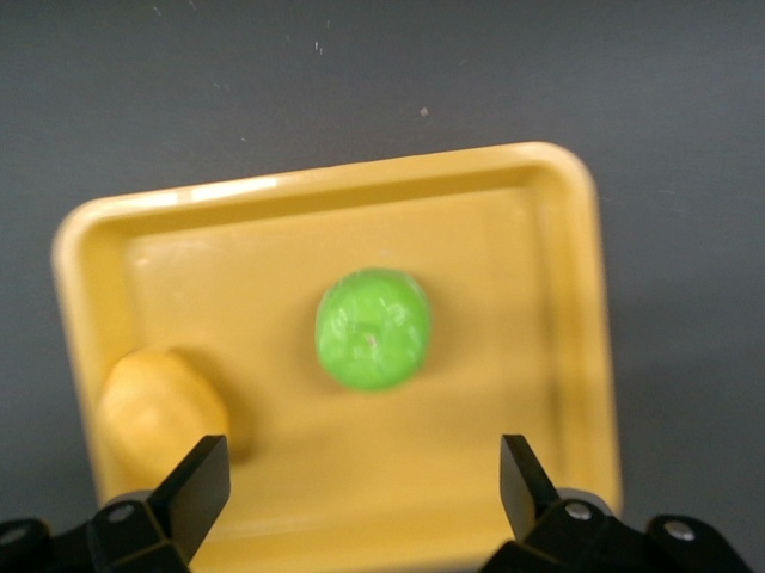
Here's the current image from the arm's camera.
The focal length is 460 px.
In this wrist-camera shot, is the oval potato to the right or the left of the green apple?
left
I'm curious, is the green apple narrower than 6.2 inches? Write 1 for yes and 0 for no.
1
